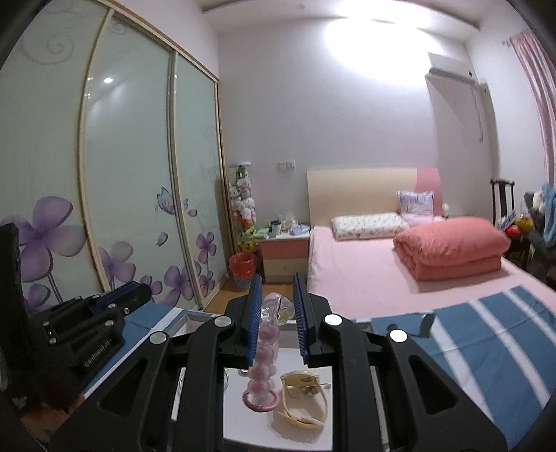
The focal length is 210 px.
Tell me the depth offset from the spot at column 327, row 284 to the spot at column 270, row 286. -> About 0.90 meters.
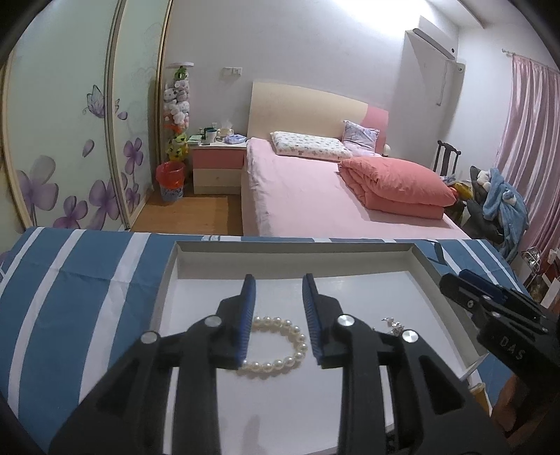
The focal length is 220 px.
Tell me the depth offset from the spot at column 141, row 307 to the spot at column 394, row 229. -> About 0.83 meters.
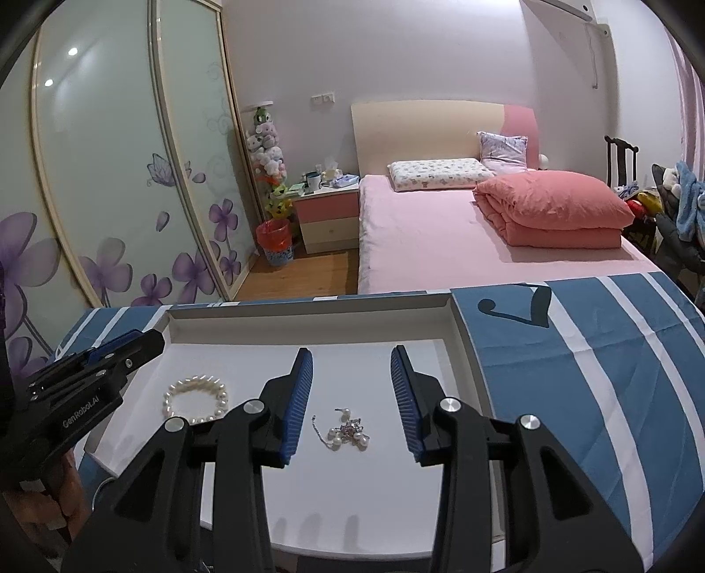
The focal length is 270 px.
Tell me the depth offset from the spot at column 181, row 81 to the spot at column 306, row 150. -> About 0.88 meters.
